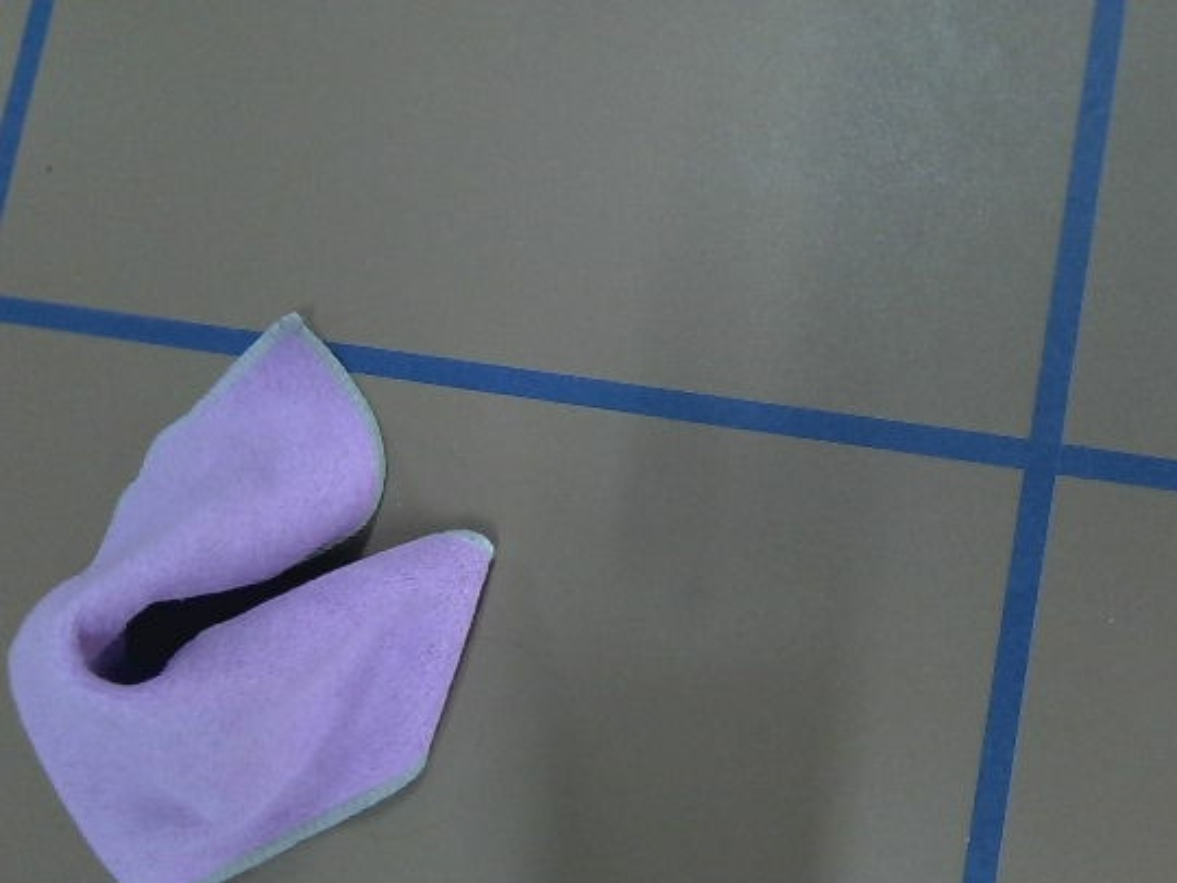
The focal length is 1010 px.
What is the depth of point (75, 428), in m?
0.371
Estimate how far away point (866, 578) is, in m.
0.327
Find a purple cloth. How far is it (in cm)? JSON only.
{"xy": [293, 714], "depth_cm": 30.6}
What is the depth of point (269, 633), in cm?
29.4
